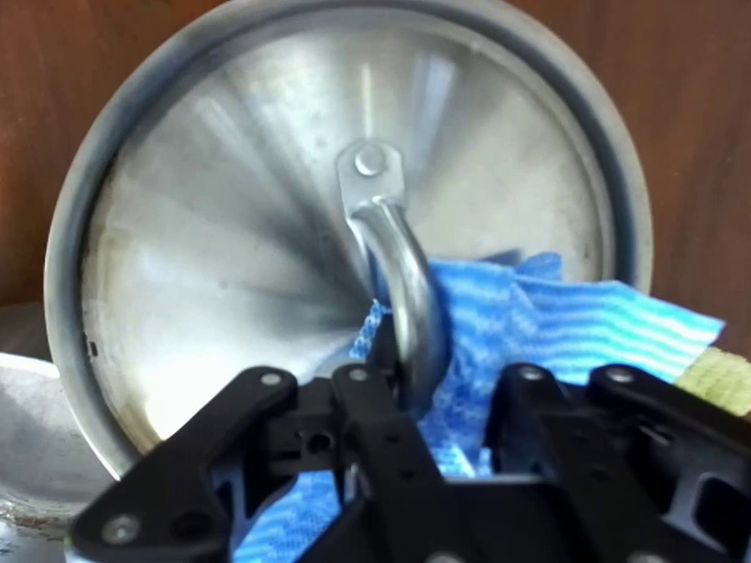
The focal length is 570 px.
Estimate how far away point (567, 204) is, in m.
0.179
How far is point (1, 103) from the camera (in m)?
0.249
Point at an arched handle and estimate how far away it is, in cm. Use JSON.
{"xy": [416, 313], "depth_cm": 14.2}
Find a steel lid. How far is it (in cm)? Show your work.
Pixel: (207, 257)
Endpoints: (45, 282), (604, 90)
Apparent size = sqrt((604 - 45)^2 + (282 - 90)^2) = 591 px
True size: about 17.9 cm
Distance = focal length * true size / apparent size = 570 * 17.9 / 591 = 17.3 cm
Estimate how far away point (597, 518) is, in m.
0.077
